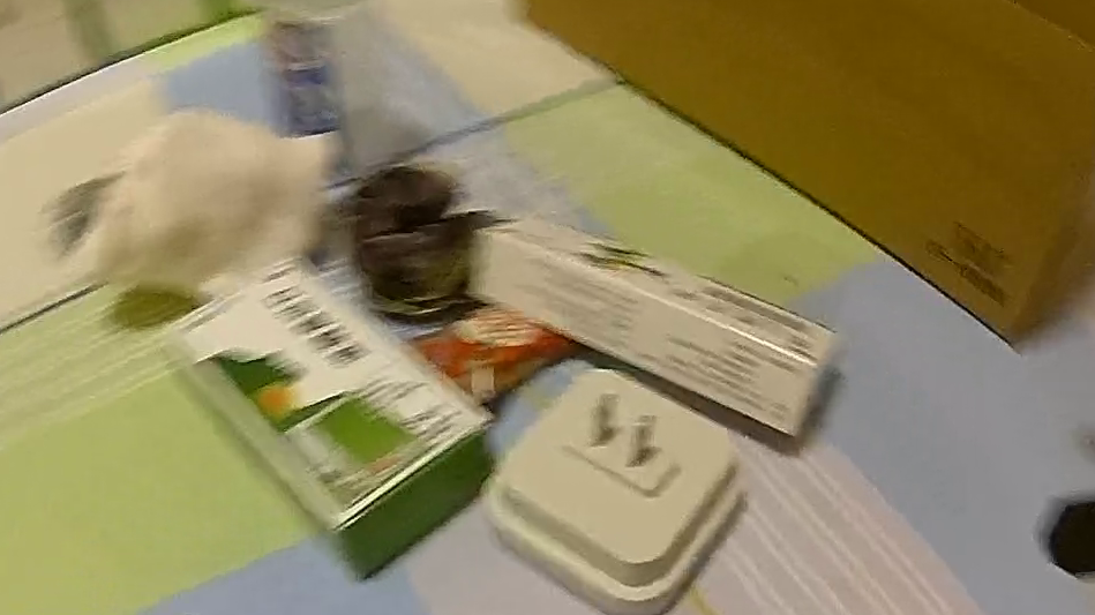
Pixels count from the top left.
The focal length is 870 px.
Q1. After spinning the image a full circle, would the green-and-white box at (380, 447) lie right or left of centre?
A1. left

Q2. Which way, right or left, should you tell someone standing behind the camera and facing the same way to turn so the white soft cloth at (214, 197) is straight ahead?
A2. left

